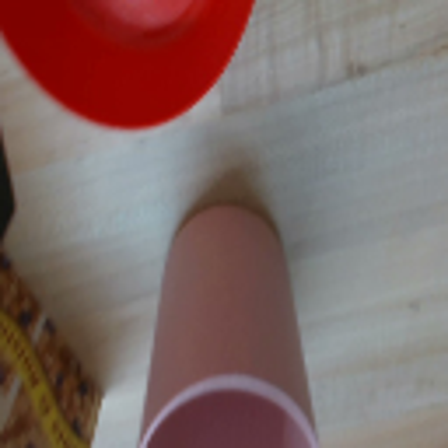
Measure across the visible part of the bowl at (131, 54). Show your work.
True span ≈ 7.7 cm
Opposite edges: (22, 64), (225, 64)
Span in the image = 225 − 22 = 203 px
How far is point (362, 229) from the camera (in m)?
0.236
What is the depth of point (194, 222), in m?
0.218
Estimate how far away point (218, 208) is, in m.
0.220
